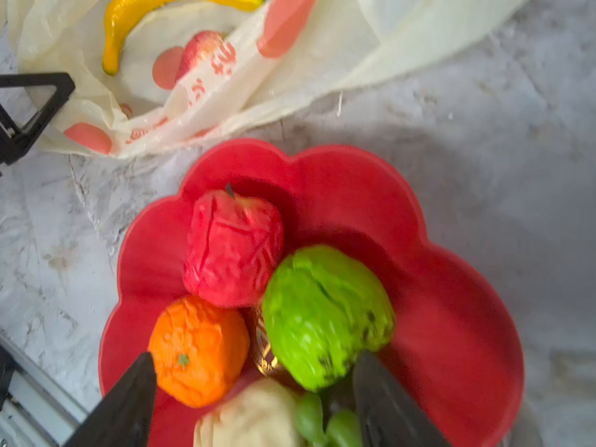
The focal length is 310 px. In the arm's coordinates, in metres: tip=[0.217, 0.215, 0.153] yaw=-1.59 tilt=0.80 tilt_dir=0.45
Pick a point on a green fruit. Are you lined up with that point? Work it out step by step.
Green fruit: at (328, 313)
Where the gripper would land, going straight down: (315, 330)
Offset right in the picture ≈ 0.006 m
Offset up in the picture ≈ 0.007 m
Picture right, in the arm's axes = (cos(yaw), sin(yaw)) = (cos(-1.59), sin(-1.59)) = (-0.019, -1.000)
Picture up, in the arm's axes = (-sin(yaw), cos(yaw)) = (1.000, -0.019)
Move = offset right × picture right + offset up × picture up = 0.006 × (-0.019, -1.000) + 0.007 × (1.000, -0.019) = (0.007, -0.006) m
Goal = tip + move = (0.217, 0.215) + (0.007, -0.006) = (0.224, 0.209) m
Distance to move = √(0.007² + (-0.006)²) = 0.009 m
Lined up (within 0.02 m)? 0.009 < 0.02, so yes
